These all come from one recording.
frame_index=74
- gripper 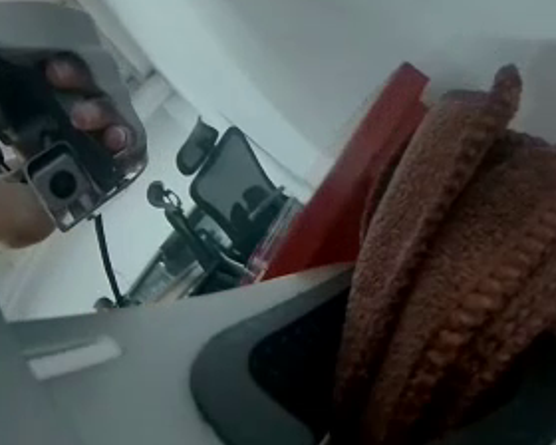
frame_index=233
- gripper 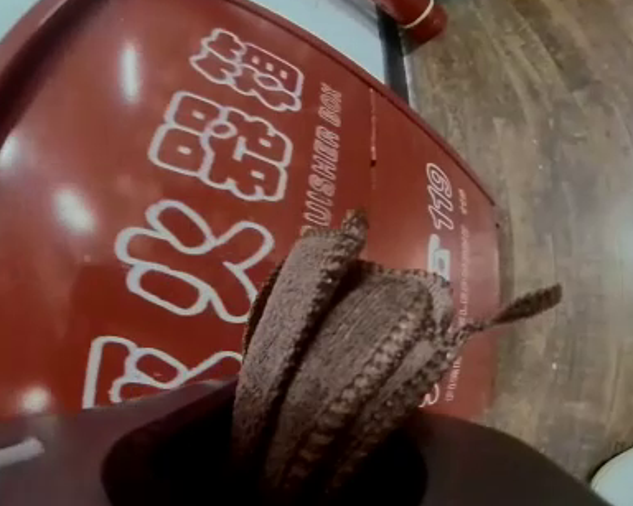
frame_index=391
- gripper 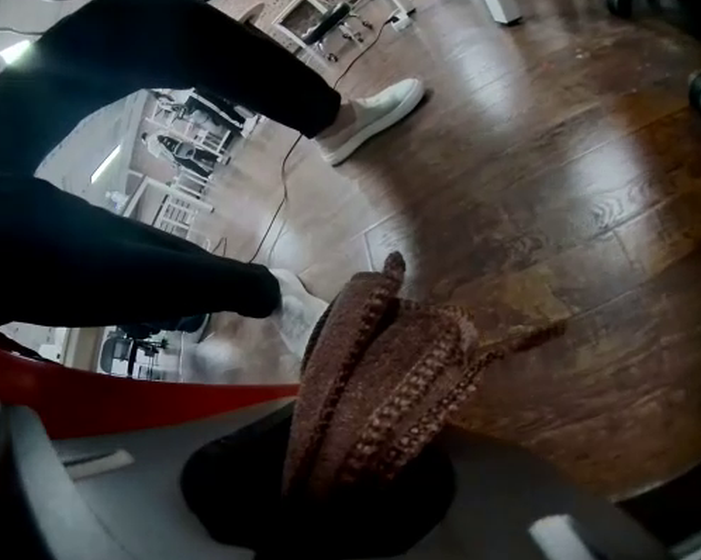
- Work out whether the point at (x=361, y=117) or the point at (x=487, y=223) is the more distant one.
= point at (x=361, y=117)
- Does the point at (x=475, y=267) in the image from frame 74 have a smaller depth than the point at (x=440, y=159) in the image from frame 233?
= yes
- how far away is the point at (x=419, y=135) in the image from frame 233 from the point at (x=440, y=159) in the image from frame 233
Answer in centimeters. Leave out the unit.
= 4.0
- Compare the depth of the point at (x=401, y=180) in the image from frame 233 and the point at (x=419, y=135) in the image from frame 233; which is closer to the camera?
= point at (x=401, y=180) in the image from frame 233
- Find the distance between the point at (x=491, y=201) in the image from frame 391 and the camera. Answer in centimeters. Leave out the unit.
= 27.9
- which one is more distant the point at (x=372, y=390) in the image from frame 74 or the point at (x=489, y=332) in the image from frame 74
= point at (x=372, y=390) in the image from frame 74
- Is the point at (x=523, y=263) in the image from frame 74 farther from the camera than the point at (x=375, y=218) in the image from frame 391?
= no
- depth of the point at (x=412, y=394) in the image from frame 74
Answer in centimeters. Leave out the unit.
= 7.4
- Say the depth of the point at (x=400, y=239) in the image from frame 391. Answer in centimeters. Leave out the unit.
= 36.1
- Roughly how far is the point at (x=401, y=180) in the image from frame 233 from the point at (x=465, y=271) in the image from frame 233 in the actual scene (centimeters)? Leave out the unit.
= 12.6
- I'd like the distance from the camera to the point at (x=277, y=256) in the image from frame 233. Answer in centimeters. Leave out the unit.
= 11.8
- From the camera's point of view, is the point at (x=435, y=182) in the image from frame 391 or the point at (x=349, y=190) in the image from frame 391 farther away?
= point at (x=349, y=190) in the image from frame 391
